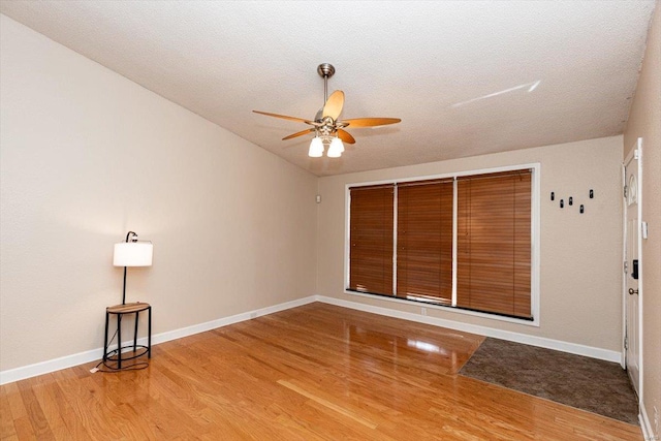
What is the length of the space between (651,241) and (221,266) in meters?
4.49

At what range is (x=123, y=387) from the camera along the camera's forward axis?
8.91ft

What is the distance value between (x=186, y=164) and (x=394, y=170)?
3.22 metres

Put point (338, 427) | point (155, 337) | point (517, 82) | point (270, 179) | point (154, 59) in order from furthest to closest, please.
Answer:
1. point (270, 179)
2. point (155, 337)
3. point (154, 59)
4. point (517, 82)
5. point (338, 427)

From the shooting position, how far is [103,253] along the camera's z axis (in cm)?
335

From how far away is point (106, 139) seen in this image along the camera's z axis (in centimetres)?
338

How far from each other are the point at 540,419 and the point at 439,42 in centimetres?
297

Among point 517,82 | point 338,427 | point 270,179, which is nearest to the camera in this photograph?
point 338,427

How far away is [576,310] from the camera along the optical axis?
11.7 feet

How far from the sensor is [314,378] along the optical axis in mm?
2934

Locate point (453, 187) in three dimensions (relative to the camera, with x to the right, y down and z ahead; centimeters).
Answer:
(185, -50, 455)

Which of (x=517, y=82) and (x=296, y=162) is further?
(x=296, y=162)

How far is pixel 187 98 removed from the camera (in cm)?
382

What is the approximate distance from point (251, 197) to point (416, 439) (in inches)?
152

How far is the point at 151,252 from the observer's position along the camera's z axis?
3270 mm

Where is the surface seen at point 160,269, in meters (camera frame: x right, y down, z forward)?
(-2.13, 0.61, 3.80)

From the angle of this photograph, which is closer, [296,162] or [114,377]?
[114,377]

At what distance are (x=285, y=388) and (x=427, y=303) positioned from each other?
110 inches

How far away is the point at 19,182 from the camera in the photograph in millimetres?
2828

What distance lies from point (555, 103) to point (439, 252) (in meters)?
2.43

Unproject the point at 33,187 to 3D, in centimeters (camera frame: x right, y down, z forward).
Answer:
(-284, -32, 291)

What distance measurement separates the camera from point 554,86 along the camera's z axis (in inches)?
104

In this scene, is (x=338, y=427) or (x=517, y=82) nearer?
(x=338, y=427)
